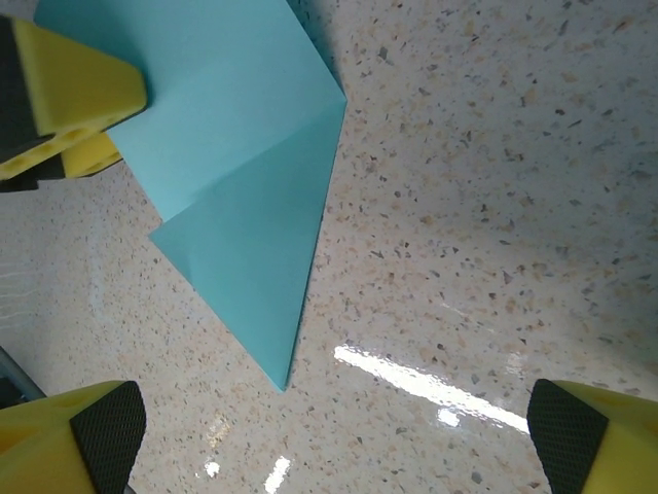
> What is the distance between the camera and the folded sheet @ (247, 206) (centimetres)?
Approx. 16.8 centimetres.
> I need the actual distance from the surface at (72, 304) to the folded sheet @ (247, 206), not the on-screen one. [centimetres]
Approx. 26.5 centimetres.
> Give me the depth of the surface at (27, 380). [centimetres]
Approx. 46.2 centimetres.
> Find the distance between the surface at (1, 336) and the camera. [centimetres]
Approx. 51.7 centimetres.
